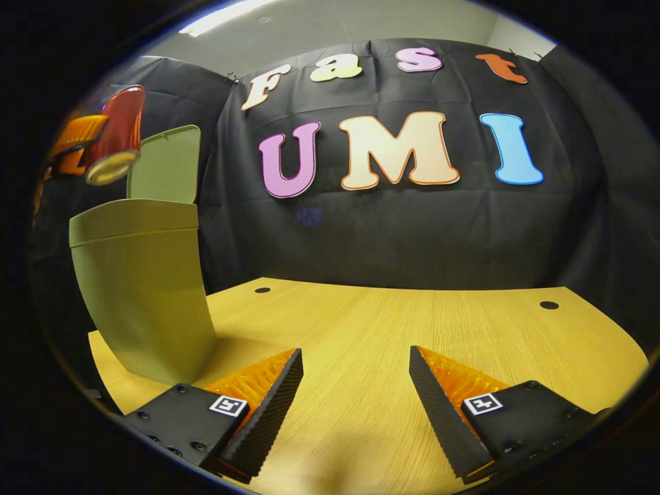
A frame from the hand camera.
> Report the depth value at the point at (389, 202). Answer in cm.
62.1cm
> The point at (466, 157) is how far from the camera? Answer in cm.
49.5cm
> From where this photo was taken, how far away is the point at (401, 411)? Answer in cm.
17.2cm
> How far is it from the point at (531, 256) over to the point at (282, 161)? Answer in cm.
94.2cm
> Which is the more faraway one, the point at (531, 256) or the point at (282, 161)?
the point at (282, 161)
